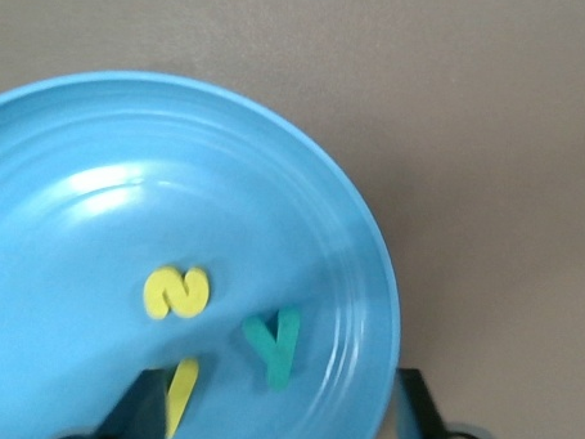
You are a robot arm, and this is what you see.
Between the spot at (x=392, y=106) and the medium-blue round plate seen at (x=14, y=209), the distance is 15.6 cm.
From the viewpoint of this photo, the medium-blue round plate seen at (x=14, y=209) is 19.0 cm away.
The spot at (x=57, y=218) lies at roughly 19.3 cm from the camera.
The actual distance between the spot at (x=324, y=313) and the spot at (x=8, y=61) is close to 15.8 cm.
